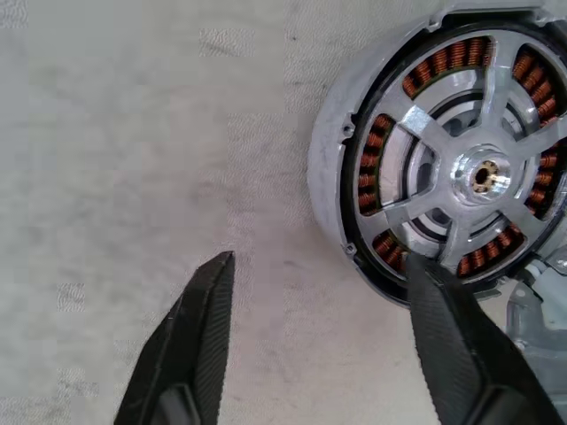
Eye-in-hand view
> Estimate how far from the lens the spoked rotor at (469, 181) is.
10.1 cm
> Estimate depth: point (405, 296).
11.3 cm
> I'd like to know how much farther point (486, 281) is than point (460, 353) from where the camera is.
5.4 cm
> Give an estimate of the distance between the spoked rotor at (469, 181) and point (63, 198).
11.5 cm
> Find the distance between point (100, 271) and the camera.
10.3 cm
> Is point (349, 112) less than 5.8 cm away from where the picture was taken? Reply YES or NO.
NO
